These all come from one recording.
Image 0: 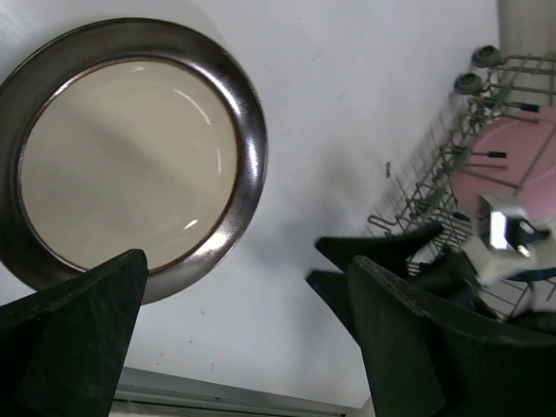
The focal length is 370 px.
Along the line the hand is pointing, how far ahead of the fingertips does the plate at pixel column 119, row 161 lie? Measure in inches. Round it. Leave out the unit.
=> 5
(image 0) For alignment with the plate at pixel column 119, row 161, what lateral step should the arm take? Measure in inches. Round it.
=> 4 to the left
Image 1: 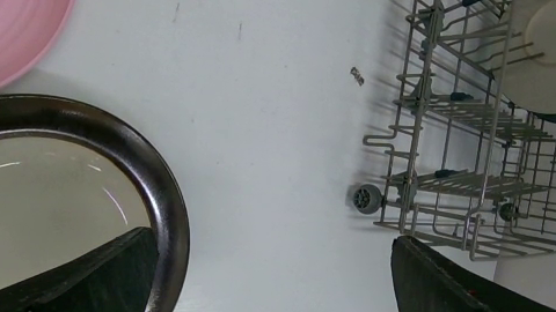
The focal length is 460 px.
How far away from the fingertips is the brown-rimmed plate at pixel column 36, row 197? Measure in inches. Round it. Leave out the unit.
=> 9
